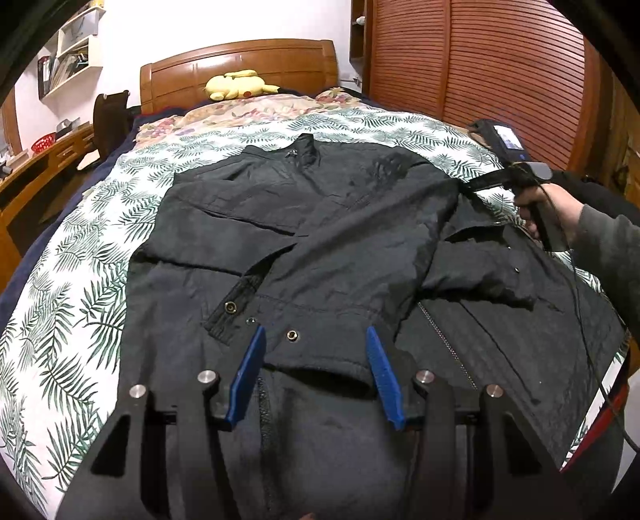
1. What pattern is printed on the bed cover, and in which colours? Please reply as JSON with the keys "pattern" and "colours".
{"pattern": "leafy fronds", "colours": ["green", "white"]}
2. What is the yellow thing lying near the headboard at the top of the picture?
a yellow plush toy
3. How far away does the sleeve cuff located at 288,336 sit from the point where this was shot in mm? Reply in plain English.
The sleeve cuff located at 288,336 sits about 173 millimeters away.
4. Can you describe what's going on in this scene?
A dark jacket is spread out on a bed in a bedroom with wooden furniture. Black gripper fingers with blue pads reach in from the bottom, and a person's hand on the right holds a similar black device with a cable.
